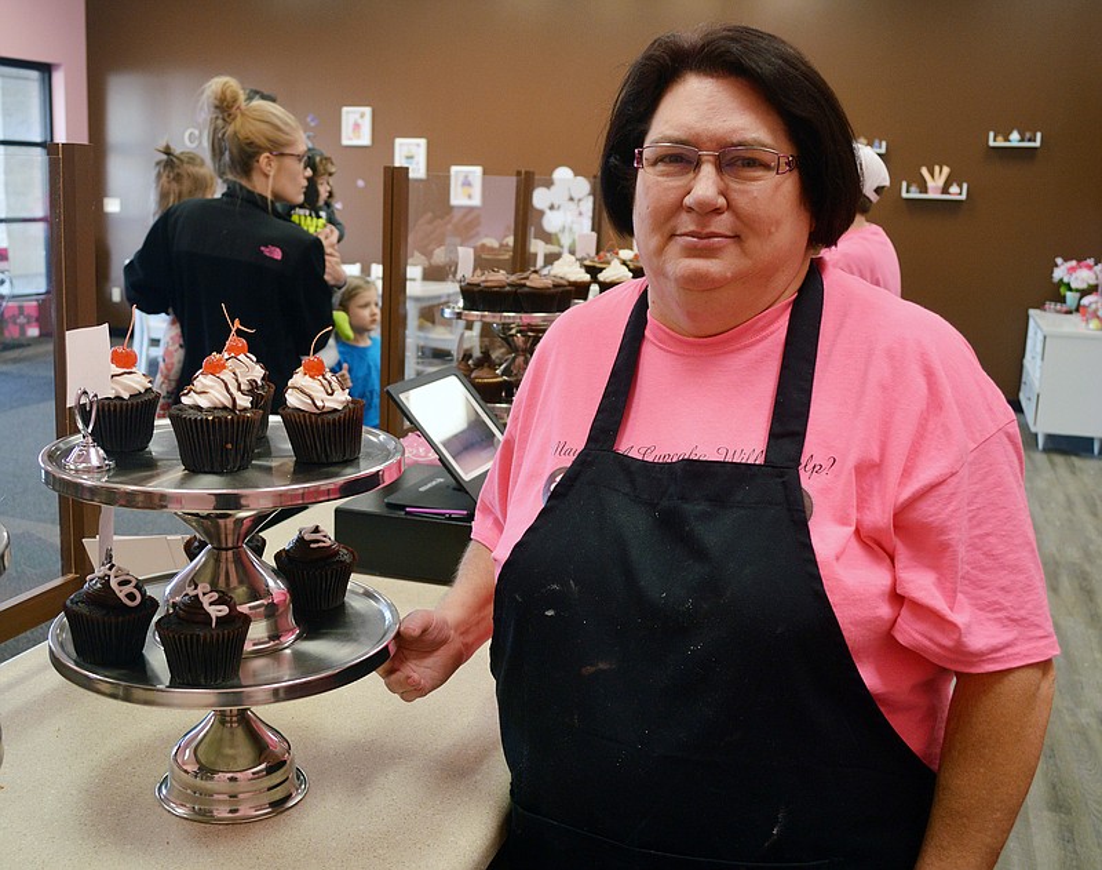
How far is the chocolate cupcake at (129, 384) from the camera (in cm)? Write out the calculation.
Opposite edges: (132, 326), (107, 456)
True size ~ 15.7 cm
Apparent size = sqrt((132 - 107)**2 + (456 - 326)**2) = 132 px
Focal length ~ 1110 px
Depth = focal length * true size / apparent size = 1110 * 15.7 / 132 = 132.0 cm
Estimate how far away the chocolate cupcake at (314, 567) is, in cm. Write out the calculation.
Opposite edges: (313, 525), (313, 621)
True size ~ 12.0 cm
Apparent size = 621 - 525 = 96 px
Depth = focal length * true size / apparent size = 1110 * 12.0 / 96 = 138.8 cm
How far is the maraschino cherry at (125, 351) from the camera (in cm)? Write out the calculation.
Opposite edges: (131, 310), (130, 370)
True size ~ 7.6 cm
Apparent size = sqrt((131 - 130)**2 + (370 - 310)**2) = 60 px
Depth = focal length * true size / apparent size = 1110 * 7.6 / 60 = 140.6 cm
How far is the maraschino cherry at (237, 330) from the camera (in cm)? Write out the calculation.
Opposite edges: (224, 306), (226, 359)
True size ~ 6.7 cm
Apparent size = sqrt((226 - 224)**2 + (359 - 306)**2) = 53 px
Depth = focal length * true size / apparent size = 1110 * 6.7 / 53 = 140.3 cm
